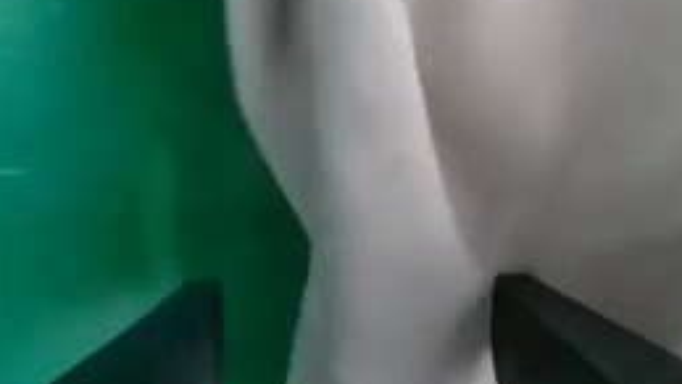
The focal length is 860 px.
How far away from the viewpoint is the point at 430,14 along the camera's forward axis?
0.112m

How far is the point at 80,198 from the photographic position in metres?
0.106

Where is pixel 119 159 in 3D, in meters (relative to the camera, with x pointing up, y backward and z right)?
(0.004, -0.108, -0.028)

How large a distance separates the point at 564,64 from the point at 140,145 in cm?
5.9

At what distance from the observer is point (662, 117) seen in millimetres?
125

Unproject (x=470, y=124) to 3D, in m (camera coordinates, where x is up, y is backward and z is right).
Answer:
(0.009, -0.118, 0.017)

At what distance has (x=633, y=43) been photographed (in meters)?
0.122

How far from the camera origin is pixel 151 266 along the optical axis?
0.379 feet

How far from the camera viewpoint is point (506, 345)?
4.39 inches

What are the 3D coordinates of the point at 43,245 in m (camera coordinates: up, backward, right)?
(-0.007, -0.106, -0.038)

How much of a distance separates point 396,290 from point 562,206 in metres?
0.029

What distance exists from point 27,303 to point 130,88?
31 millimetres

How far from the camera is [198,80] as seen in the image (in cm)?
11.0

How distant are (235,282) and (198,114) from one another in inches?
1.04

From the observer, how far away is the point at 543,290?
10.1 cm

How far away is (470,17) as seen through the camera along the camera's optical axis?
114 millimetres

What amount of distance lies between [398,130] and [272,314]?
0.125ft
